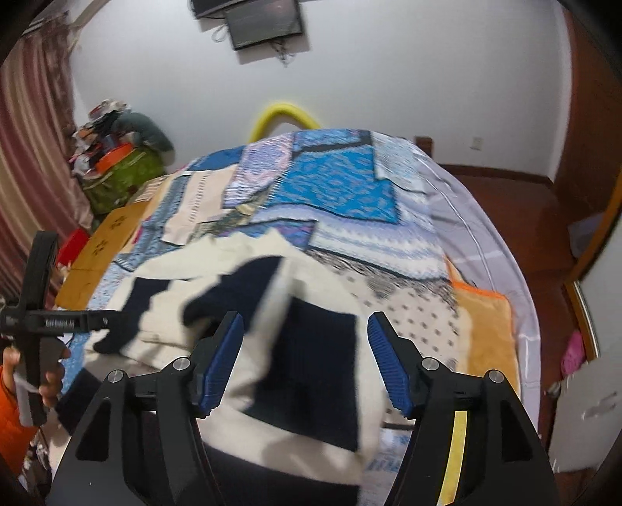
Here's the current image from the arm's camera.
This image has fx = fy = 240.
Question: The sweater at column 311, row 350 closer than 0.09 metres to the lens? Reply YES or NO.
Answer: NO

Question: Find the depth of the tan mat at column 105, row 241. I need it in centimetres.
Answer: approximately 67.9 centimetres

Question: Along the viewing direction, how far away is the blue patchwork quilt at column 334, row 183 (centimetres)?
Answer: approximately 51.2 centimetres

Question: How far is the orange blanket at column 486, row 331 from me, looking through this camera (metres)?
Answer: approximately 0.255 metres

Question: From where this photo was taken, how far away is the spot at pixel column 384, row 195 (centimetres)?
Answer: approximately 44.7 centimetres

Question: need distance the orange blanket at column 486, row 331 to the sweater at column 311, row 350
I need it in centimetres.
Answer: approximately 25.2 centimetres

